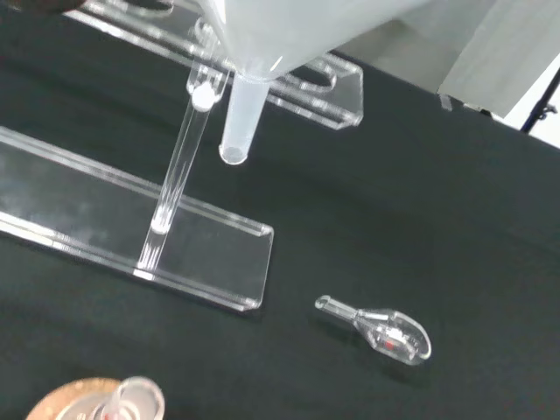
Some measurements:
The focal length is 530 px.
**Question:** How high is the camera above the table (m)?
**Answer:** 0.33

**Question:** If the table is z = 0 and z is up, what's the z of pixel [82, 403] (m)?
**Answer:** 0.02

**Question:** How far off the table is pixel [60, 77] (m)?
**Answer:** 0.00

